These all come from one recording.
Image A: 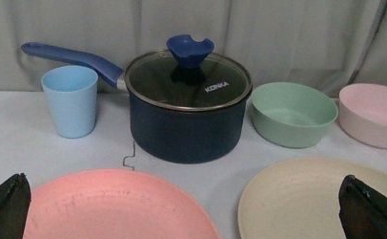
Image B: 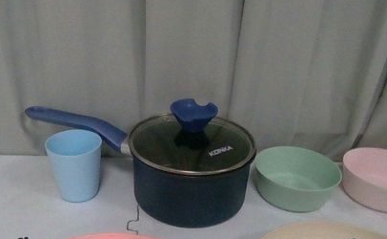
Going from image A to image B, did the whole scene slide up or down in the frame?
Down.
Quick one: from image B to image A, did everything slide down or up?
Up.
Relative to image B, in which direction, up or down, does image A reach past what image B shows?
Down.
